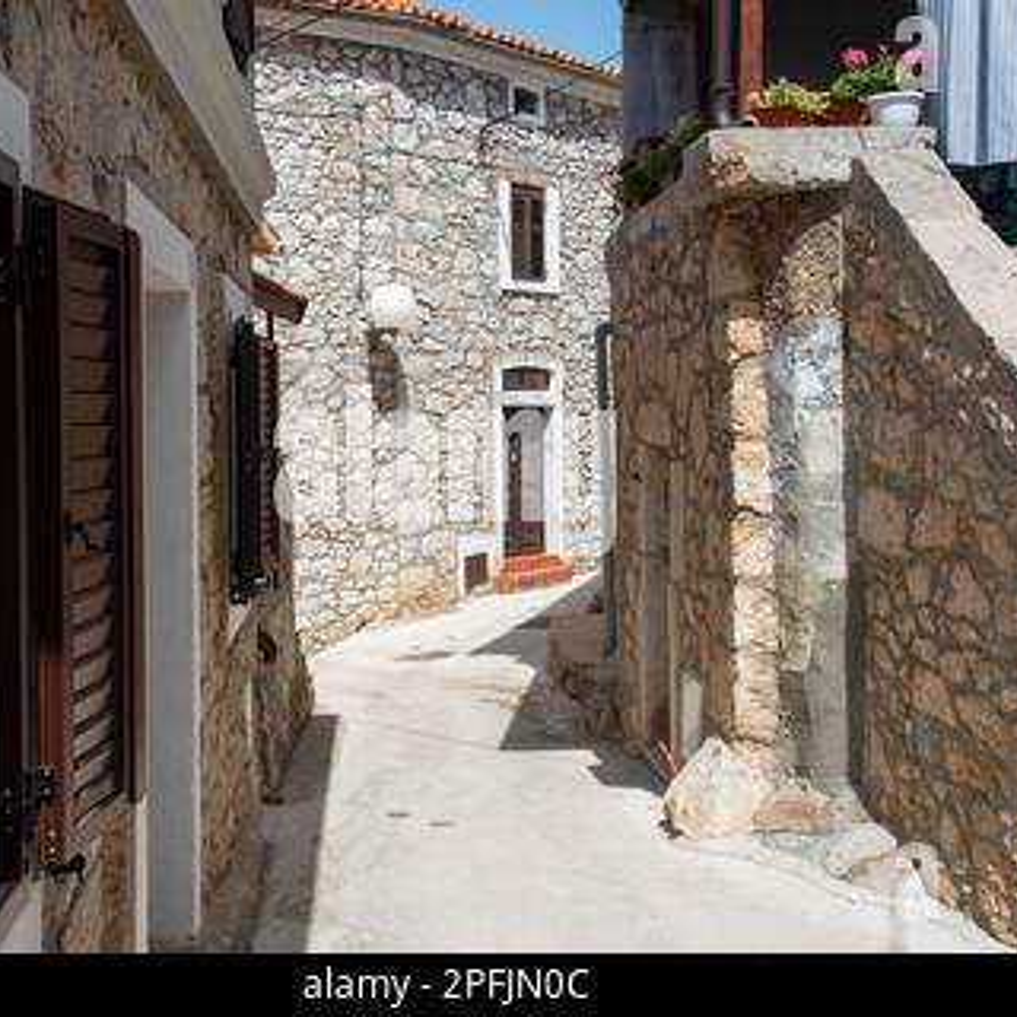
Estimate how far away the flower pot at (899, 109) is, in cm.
529.7
